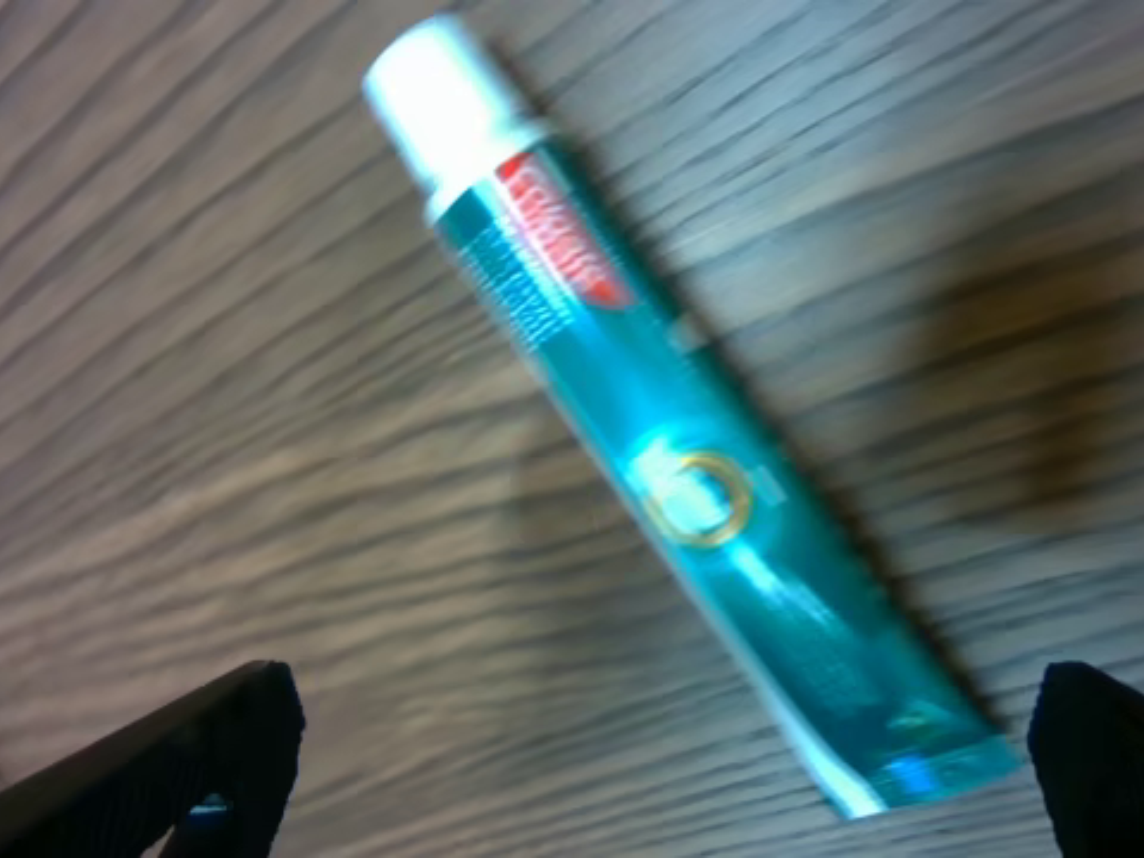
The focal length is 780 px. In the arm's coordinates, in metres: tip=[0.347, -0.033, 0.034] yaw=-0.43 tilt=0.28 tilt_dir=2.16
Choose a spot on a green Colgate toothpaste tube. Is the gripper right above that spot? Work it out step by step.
Green Colgate toothpaste tube: at (897, 747)
Where the gripper would land: (698, 599)
Offset right in the picture ≈ 0.033 m
Offset up in the picture ≈ -0.026 m
Picture right, in the arm's axes = (cos(yaw), sin(yaw)) = (cos(-0.43), sin(-0.43)) = (0.909, -0.417)
Picture up, in the arm's axes = (-sin(yaw), cos(yaw)) = (0.417, 0.909)
Move = offset right × picture right + offset up × picture up = 0.033 × (0.909, -0.417) + (-0.026) × (0.417, 0.909) = (0.019, -0.037) m
Target = tip + move = (0.347, -0.033) + (0.019, -0.037) = (0.366, -0.070) m
Distance to move = √(0.019² + (-0.037)²) = 0.042 m
Lined up (within 0.02 m)? 0.042 ≥ 0.02, so no
